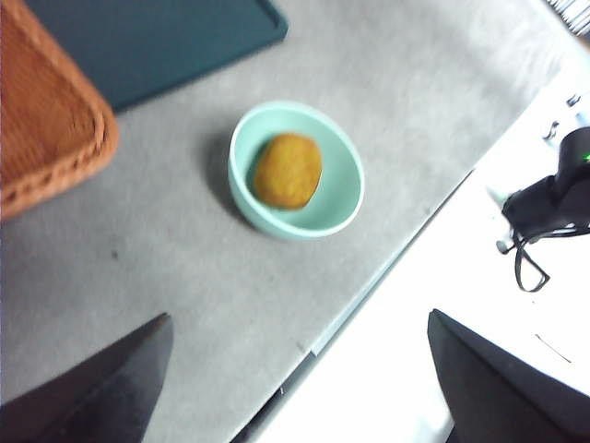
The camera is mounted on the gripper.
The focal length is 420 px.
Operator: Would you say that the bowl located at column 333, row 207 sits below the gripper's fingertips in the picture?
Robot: No.
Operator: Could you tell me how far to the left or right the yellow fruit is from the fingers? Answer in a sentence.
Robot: I need to move sideways to line up with the yellow fruit, and the move is 1.3 centimeters left.
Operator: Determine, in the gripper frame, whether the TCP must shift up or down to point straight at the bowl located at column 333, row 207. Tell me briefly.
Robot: It's down.
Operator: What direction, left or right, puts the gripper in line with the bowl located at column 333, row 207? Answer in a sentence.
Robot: The lateral correction needed for the bowl is to the right.
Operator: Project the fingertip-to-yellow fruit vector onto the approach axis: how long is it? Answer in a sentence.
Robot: The along-axis distance from the fingertips to the yellow fruit works out to 23.9 centimeters.
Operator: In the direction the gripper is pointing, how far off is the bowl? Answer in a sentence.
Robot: Only counting the approach direction, the bowl is forward of the fingertip plane by 25.1 centimeters.
